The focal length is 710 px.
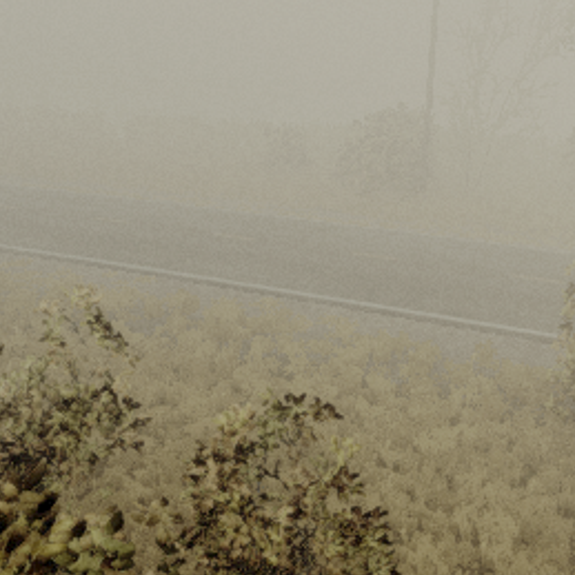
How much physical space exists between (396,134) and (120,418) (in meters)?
24.5

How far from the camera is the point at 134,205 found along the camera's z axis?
28.6m

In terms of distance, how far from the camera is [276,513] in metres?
5.78

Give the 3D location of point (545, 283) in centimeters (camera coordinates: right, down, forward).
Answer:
(725, -12, 1922)

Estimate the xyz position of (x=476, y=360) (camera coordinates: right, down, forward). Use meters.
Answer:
(4.13, 1.60, 15.03)

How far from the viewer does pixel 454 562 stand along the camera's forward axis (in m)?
9.28

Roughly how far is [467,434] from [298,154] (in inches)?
1013

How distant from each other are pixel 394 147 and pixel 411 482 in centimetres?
2103

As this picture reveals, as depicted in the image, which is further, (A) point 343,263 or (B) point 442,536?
(A) point 343,263

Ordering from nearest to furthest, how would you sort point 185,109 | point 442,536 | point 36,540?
point 36,540, point 442,536, point 185,109

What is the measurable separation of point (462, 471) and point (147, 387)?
642 centimetres

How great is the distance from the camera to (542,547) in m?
9.49

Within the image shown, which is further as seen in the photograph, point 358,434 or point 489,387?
point 489,387

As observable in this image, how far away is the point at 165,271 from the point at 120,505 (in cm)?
1111

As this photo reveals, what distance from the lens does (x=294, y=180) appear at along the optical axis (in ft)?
111

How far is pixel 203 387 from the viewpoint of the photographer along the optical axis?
1451cm

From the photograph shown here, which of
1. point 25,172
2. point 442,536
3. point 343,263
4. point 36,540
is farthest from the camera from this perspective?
point 25,172

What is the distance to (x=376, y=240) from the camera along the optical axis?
2350 cm

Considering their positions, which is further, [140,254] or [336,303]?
[140,254]

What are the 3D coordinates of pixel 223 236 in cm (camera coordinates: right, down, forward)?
(-203, -166, 2407)
